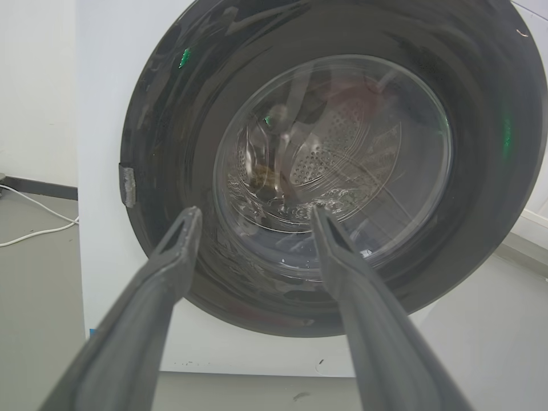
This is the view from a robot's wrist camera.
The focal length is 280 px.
dist the surface at (418, 307) to the surface at (528, 169), in mm? Leave out the unit.
243

What distance separates the surface at (494, 301) from the camera, in mm? Leave out the unit.
1115

How far does the surface at (418, 307) lie from the point of view of this shot, in mm? Leave out the unit.
443

quick check: the surface at (343, 265) or the surface at (260, 325) closer to cam?
surface at (343, 265)

what is distance of the surface at (315, 275) to the camera
Report lengths in mm. Leave out the unit.
444

